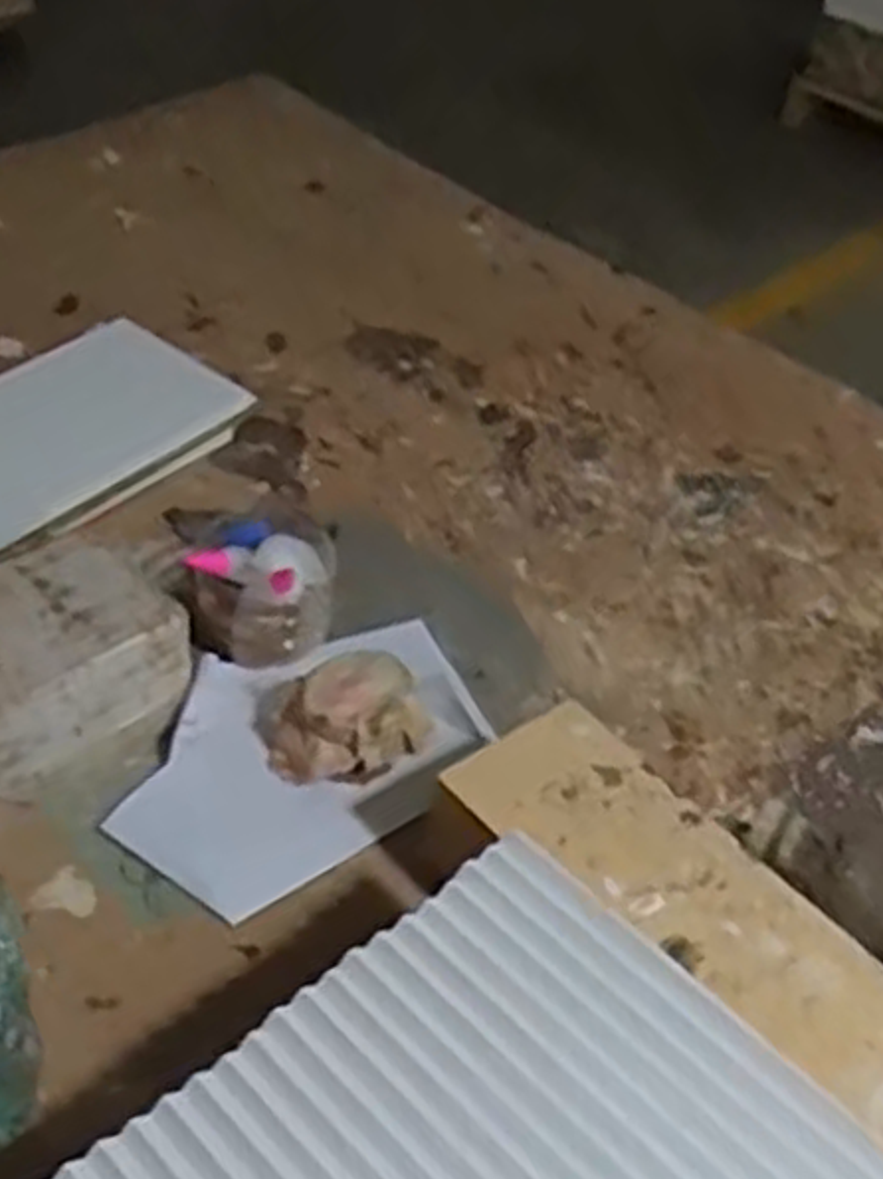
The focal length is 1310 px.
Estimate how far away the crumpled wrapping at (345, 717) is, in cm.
81.3
